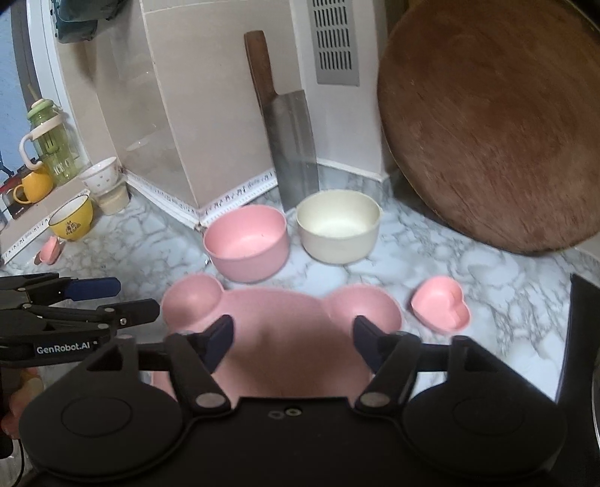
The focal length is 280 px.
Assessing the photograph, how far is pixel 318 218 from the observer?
41.1 cm

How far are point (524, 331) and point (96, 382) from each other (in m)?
0.379

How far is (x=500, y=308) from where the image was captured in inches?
10.68

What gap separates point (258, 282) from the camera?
0.359 m

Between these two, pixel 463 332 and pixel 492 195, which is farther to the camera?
pixel 492 195

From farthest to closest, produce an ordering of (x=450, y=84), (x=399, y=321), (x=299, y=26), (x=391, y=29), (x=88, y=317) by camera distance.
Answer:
(x=299, y=26) > (x=391, y=29) > (x=450, y=84) > (x=399, y=321) > (x=88, y=317)

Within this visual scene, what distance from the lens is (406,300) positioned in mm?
307

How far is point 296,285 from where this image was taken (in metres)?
0.350

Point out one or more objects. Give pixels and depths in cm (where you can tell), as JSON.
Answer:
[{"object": "cream bowl", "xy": [338, 229], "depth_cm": 41.9}, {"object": "small pink heart dish", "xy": [443, 309], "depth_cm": 28.5}, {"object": "round wooden board", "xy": [495, 131], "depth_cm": 24.6}, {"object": "pink bowl", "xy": [246, 244], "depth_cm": 41.2}, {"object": "yellow mug", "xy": [37, 185]}, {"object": "cleaver", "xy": [293, 150], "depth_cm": 43.5}]

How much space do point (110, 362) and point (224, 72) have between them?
367 mm

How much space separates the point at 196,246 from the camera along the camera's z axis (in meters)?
0.424

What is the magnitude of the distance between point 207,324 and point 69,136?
719 mm

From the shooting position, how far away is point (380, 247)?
0.381 metres

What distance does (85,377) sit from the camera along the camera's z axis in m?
0.054

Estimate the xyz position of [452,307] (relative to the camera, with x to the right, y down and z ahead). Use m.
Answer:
(0.181, 0.060, 0.281)

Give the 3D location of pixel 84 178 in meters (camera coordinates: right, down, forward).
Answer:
(-0.490, -0.179, 0.499)

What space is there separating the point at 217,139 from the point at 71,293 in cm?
26.9

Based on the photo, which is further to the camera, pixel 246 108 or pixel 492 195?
pixel 246 108
